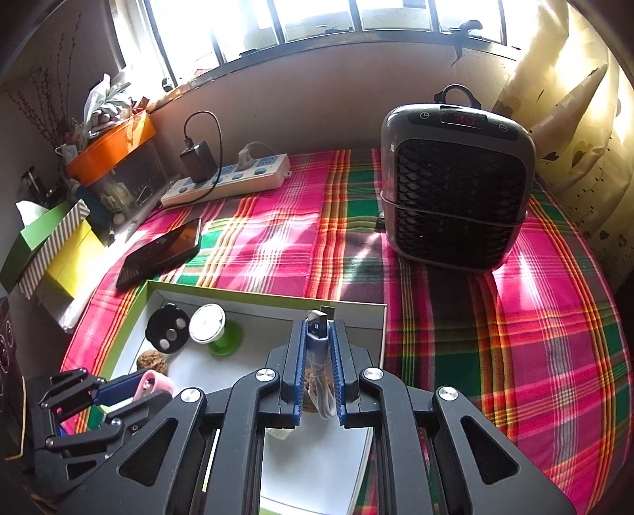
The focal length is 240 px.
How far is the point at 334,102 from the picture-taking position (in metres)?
0.371

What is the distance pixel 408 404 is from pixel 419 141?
0.467ft

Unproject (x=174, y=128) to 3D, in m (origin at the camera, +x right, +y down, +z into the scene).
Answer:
(-0.349, -0.339, 0.459)

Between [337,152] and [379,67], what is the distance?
180 millimetres

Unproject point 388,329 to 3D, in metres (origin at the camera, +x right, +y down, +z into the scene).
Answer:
(0.056, 0.048, 0.176)

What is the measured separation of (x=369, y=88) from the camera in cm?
33.7

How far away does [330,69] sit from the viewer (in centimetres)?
32.6

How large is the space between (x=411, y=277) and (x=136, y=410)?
0.237m

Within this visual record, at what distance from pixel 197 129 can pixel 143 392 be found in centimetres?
54.6

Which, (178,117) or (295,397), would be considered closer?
(295,397)

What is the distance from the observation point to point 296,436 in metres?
0.134

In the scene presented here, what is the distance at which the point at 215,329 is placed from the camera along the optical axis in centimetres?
16.6

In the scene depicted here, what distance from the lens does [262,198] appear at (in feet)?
1.109

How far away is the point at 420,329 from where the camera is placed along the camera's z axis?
169 mm

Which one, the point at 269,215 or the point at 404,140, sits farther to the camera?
the point at 269,215

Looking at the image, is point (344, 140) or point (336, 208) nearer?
point (336, 208)

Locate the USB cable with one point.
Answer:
(317, 330)

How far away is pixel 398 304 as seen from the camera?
18.8cm
